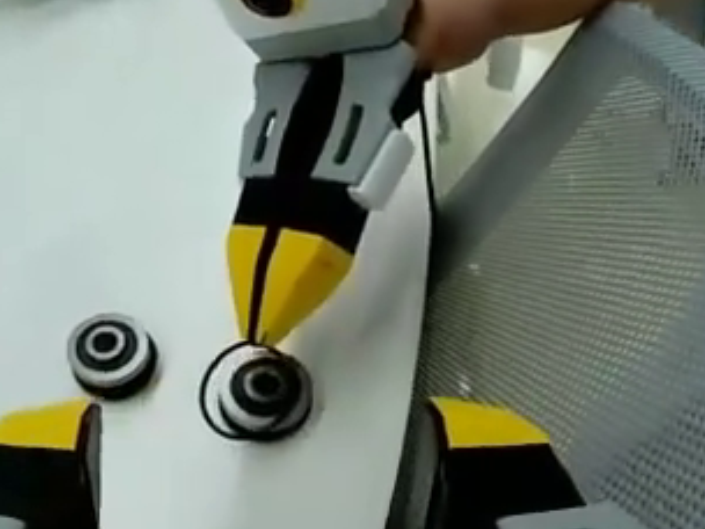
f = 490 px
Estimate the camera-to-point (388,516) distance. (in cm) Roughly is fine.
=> The estimated depth of point (388,516) from the camera is 20cm.
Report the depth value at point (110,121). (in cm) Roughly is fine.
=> Seen from the camera, point (110,121) lies at a depth of 38cm.
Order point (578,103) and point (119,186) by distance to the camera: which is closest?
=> When point (578,103) and point (119,186) are compared by distance to the camera, the closer is point (578,103).
